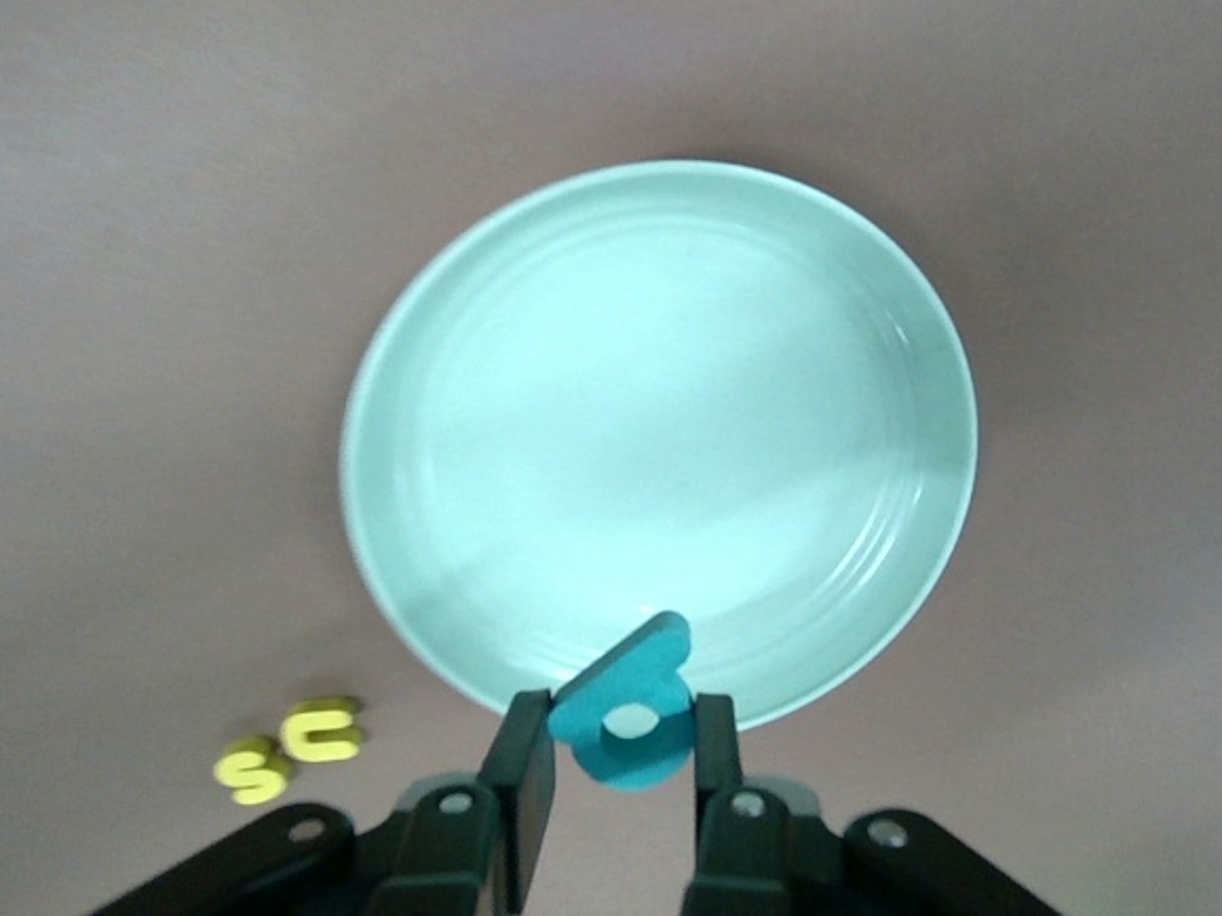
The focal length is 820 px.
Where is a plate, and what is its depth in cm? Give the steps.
Location: (672, 385)
Edge pixels: (345, 421), (973, 459)
Size in pixels = √((973 - 345)² + (459 - 421)²) = 629 px
True size ≈ 19.5 cm
Depth = focal length · true size / size in pixels = 820 · 19.5 / 629 = 25.4 cm
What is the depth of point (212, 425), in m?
0.256
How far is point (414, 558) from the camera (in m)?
0.264
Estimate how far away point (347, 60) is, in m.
0.223
